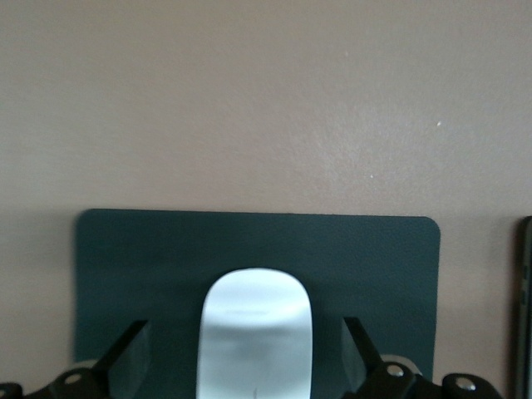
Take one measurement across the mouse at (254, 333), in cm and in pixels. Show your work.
Real size ≈ 5.9 cm
Edge pixels: (199, 333), (312, 333)
Apparent size = 312 − 199 = 113 px
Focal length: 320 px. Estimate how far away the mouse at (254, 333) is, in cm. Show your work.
Distance from the camera = focal length × real size / apparent size = 320 × 5.9 / 113 = 16.7 cm
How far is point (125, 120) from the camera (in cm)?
17.4
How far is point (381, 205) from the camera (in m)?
0.183
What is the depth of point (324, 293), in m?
0.184
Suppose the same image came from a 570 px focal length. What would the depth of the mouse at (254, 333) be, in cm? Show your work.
Distance from the camera = focal length × real size / apparent size = 570 × 5.9 / 113 = 29.8 cm
